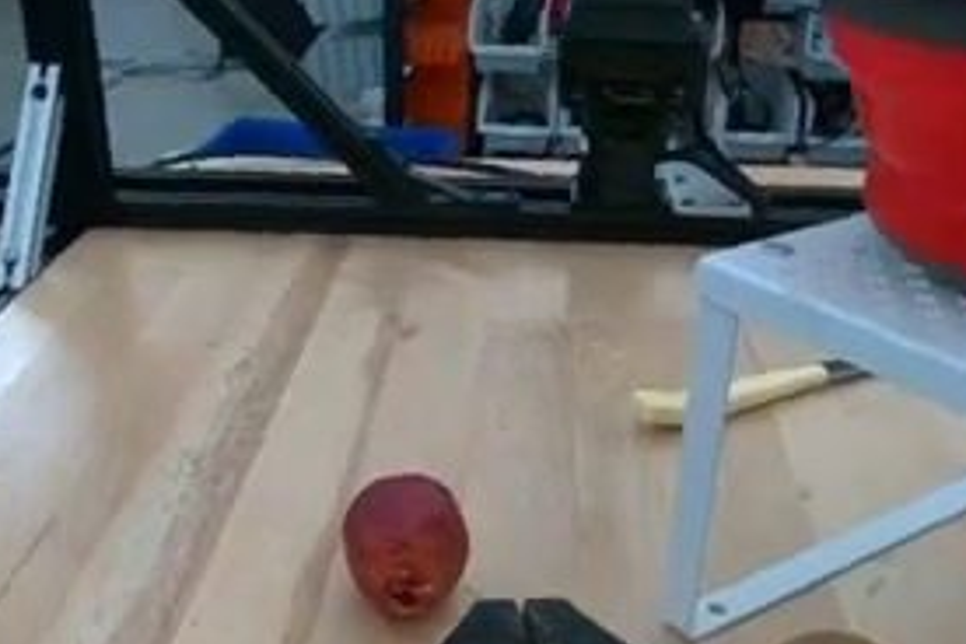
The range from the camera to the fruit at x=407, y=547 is 38.5 centimetres.
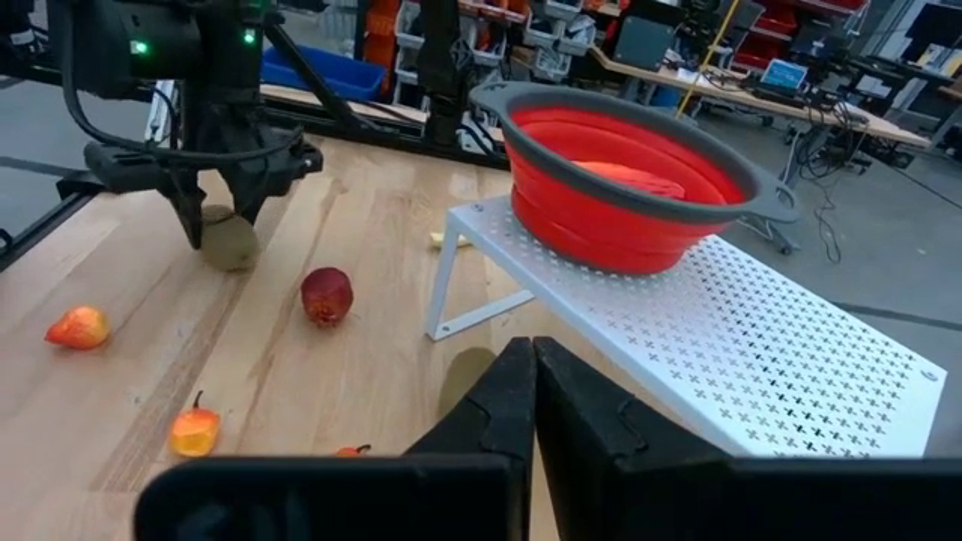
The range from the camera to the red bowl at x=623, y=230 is 30.1 centimetres.
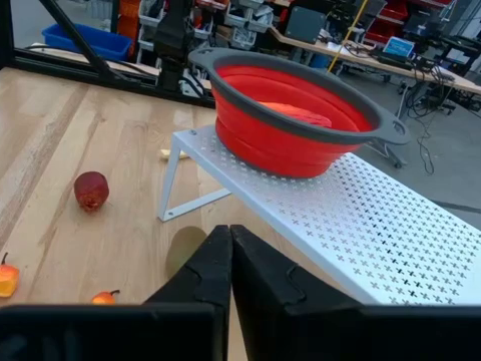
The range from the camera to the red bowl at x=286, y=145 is 29.9 centimetres.
